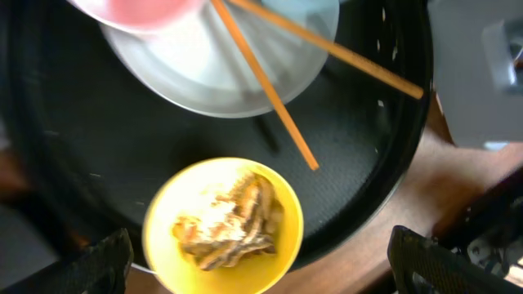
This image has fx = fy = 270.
Prompt: Between the pale plate at <185, 62> and the bowl at <246, 278>, which sits farther from the robot's fingertips?
Response: The pale plate.

Prompt: Looking at this image, which object is farther from the gripper's fingertips: the shallow black tray at <106, 139> or the pink cup at <139, 16>?
Response: The shallow black tray.

